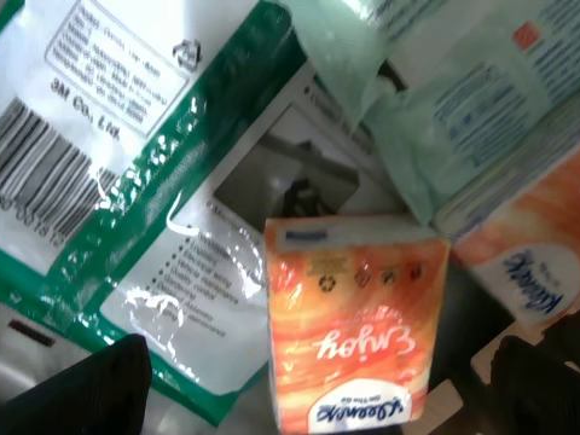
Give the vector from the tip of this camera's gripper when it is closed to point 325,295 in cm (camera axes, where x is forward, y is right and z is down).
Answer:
(1.4, 0.4, -1.2)

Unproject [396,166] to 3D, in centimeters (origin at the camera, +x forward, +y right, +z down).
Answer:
(11.6, 3.2, -1.5)

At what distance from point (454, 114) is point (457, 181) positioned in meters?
0.02

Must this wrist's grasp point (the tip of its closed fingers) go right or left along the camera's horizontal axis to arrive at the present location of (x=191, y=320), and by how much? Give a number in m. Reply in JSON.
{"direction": "left", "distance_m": 0.041}

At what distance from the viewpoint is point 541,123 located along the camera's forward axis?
10.4cm

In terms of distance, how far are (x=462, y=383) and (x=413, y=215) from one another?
6.7cm

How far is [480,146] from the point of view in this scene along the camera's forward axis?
106 mm

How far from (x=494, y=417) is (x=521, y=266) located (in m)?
0.05

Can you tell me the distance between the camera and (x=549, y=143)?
0.334 feet

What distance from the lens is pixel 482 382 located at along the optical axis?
0.434 feet

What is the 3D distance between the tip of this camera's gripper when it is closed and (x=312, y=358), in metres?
0.03

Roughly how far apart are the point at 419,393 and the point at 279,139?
0.10 m

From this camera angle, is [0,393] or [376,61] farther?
[0,393]

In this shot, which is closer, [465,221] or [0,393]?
[465,221]

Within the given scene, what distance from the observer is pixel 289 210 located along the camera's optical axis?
13.0 centimetres

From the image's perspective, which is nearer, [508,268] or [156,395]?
[508,268]

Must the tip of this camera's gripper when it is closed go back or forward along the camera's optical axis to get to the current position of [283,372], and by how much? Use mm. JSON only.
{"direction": "forward", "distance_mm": 26}

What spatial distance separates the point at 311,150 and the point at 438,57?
0.148 feet

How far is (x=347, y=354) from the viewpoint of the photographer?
120 mm

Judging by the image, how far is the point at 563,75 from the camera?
0.327 ft

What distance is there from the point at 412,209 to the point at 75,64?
107mm

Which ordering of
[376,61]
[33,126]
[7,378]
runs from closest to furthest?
[376,61], [33,126], [7,378]

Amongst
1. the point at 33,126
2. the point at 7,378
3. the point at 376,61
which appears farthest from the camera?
the point at 7,378

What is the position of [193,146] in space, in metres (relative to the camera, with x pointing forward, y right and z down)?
(0.123, -0.029, -0.022)

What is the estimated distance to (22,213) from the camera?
131 millimetres

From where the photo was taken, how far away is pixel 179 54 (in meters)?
0.12

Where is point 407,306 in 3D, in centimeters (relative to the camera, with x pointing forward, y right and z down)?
(11.3, 3.5, 2.6)
